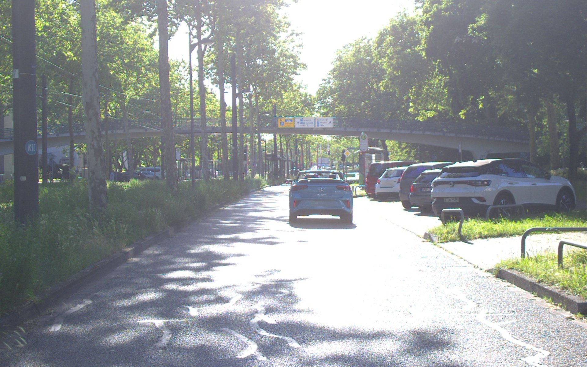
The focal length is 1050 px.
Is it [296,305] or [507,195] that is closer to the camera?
[296,305]

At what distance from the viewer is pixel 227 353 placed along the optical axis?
8.66 m

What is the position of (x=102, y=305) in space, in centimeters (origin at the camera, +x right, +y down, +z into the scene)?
(-209, 138, 1161)

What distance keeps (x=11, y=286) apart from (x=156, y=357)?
2.03 meters

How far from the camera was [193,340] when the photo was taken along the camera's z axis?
30.2 ft

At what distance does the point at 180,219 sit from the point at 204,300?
12.6 meters

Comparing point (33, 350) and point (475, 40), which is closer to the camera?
point (33, 350)

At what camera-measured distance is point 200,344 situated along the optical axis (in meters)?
9.07

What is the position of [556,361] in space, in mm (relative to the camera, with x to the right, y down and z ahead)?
(2108, 1436, 8330)

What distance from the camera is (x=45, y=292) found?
440 inches

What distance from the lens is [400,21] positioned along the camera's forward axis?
70.1 m

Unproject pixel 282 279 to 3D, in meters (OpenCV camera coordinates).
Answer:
(-0.13, 1.35, 14.22)

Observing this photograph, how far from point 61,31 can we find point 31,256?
4693cm

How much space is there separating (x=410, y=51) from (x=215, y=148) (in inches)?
978

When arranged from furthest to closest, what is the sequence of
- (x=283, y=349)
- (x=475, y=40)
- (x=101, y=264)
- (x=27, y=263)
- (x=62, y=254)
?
(x=475, y=40) → (x=101, y=264) → (x=62, y=254) → (x=27, y=263) → (x=283, y=349)

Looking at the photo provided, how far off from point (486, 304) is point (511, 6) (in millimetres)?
23135

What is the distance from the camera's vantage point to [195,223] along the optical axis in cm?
2529

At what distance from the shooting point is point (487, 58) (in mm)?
48491

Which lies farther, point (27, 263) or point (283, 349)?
point (27, 263)

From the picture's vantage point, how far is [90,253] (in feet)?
50.1

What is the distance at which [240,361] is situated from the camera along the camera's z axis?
27.0ft

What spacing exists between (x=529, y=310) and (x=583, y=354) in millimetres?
2644

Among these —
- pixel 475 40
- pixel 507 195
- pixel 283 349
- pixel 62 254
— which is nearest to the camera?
pixel 283 349
